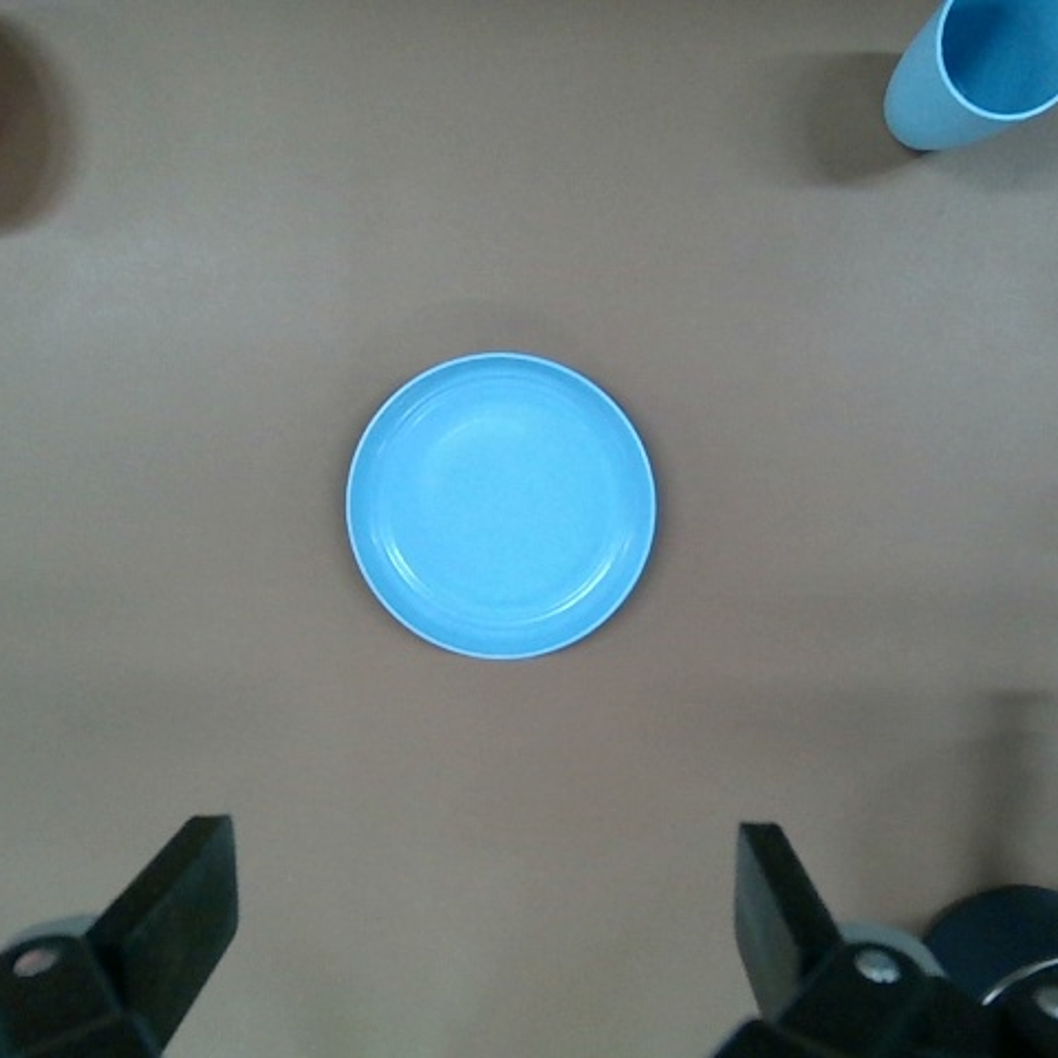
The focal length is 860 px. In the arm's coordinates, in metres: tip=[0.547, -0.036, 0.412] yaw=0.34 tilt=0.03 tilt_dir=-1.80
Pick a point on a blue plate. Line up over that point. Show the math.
Blue plate: at (503, 494)
Where the gripper would land: (536, 537)
Gap right in the image ≈ -0.022 m
Gap up in the image ≈ 0.029 m
Image right, in the arm's axes = (cos(yaw), sin(yaw)) = (cos(0.34), sin(0.34)) = (0.943, 0.333)
Image up, in the arm's axes = (-sin(yaw), cos(yaw)) = (-0.333, 0.943)
Move = gap right × image right + gap up × image up = -0.022 × (0.943, 0.333) + 0.029 × (-0.333, 0.943) = (-0.030, 0.020) m
Goal = tip + move = (0.547, -0.036) + (-0.030, 0.020) = (0.517, -0.016) m
Distance to move = √((-0.030)² + 0.020²) = 0.036 m
Lined up to begin with (within 0.02 m)? 0.036 ≥ 0.02, so no
